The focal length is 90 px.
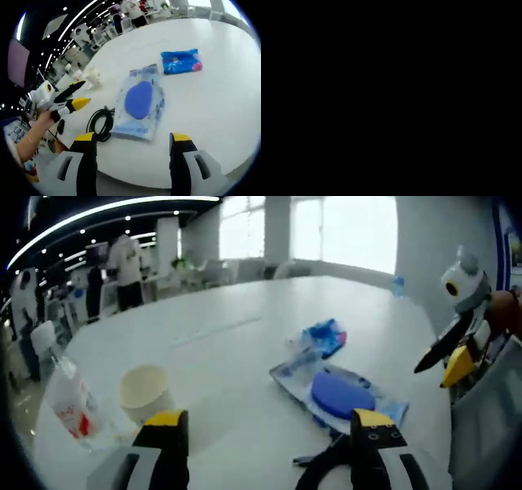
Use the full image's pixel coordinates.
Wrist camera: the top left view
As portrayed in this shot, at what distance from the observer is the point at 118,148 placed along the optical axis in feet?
0.61

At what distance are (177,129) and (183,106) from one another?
5.5cm

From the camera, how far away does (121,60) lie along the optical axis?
420 mm

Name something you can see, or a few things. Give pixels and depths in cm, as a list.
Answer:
- pouch (139, 102): 21.9 cm
- cup (93, 75): 33.2 cm

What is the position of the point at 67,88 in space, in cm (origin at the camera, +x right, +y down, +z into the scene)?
(-23.0, -3.0, 24.3)

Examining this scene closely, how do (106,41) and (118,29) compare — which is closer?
(118,29)

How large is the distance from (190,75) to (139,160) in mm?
257

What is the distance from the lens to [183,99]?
179 mm

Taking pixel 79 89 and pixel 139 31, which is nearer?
pixel 79 89

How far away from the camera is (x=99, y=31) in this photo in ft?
7.08

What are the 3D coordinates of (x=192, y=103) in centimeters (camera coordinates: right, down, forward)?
(13.7, 1.6, 16.3)

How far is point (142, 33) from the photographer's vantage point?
1.841 feet

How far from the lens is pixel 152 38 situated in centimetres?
42.5

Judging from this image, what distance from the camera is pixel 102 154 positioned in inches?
7.57

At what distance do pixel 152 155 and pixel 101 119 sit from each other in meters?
0.19

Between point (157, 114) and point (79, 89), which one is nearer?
point (157, 114)

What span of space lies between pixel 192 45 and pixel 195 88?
23.9 centimetres

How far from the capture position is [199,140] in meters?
0.12
